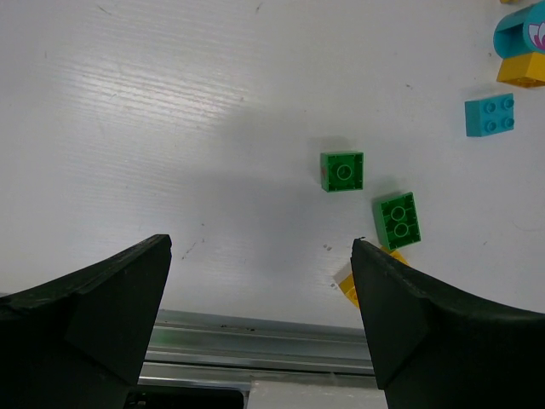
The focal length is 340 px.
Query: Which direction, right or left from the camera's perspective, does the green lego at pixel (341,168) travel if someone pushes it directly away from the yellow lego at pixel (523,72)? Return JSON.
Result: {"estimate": "left"}
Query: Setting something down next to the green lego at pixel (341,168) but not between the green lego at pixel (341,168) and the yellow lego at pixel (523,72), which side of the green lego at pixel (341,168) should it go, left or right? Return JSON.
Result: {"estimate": "left"}
